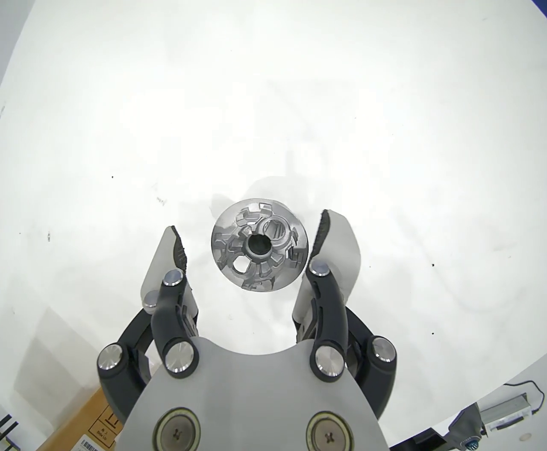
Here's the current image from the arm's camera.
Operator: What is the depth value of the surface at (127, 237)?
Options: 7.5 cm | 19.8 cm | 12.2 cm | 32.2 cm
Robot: 19.8 cm
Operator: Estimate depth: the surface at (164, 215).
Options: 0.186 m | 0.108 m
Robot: 0.186 m
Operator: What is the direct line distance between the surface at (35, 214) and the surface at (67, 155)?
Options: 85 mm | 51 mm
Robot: 85 mm
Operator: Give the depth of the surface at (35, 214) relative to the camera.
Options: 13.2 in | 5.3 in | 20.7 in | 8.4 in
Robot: 8.4 in
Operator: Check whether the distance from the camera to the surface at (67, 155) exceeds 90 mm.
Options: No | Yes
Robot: Yes
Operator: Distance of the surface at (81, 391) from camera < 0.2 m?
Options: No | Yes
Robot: No
